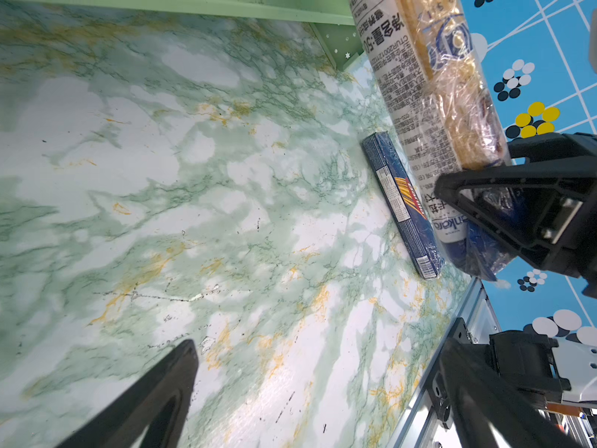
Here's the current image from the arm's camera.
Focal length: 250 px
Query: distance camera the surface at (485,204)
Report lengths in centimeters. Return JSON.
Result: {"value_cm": 16.5}
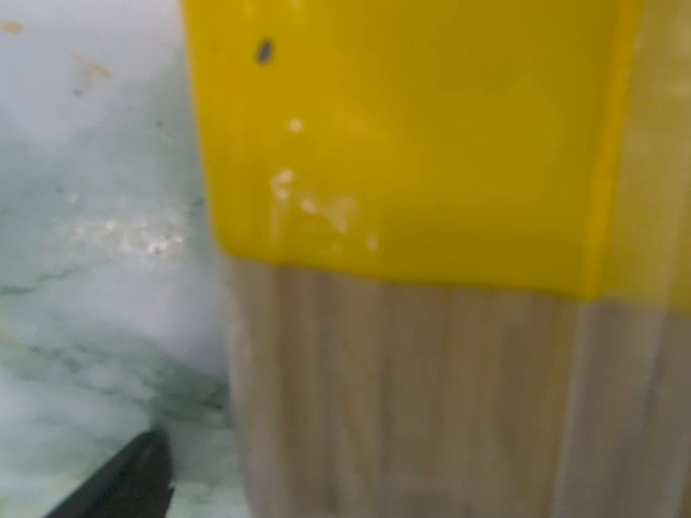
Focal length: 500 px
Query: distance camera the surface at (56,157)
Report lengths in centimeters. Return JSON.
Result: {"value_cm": 7.8}
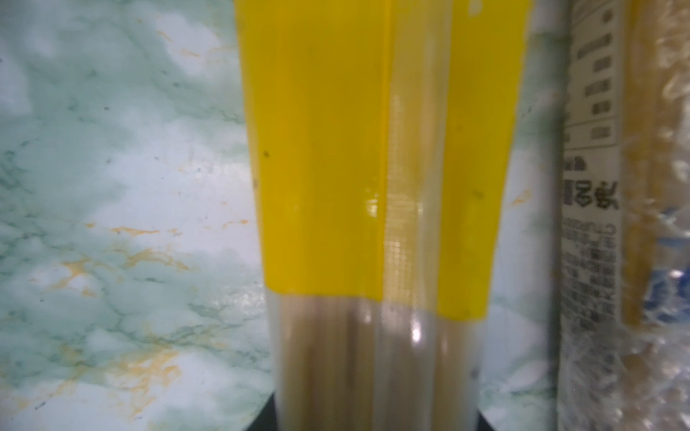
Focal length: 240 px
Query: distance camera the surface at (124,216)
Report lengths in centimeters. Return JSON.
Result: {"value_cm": 9.3}
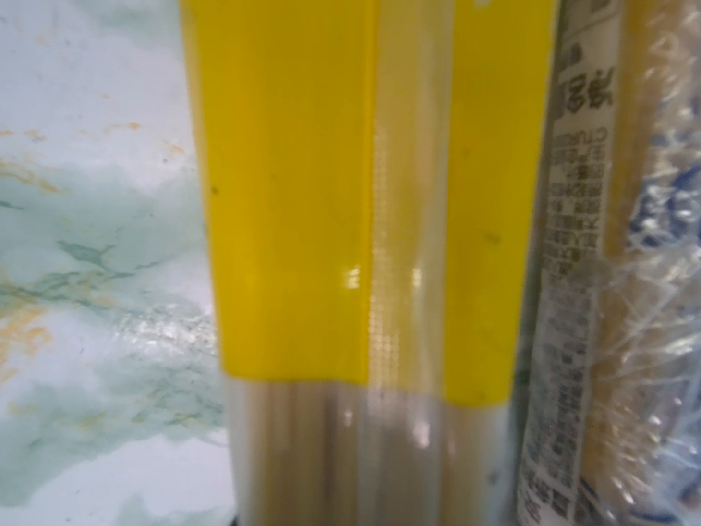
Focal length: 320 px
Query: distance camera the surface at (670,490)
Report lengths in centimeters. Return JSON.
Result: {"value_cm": 7.5}
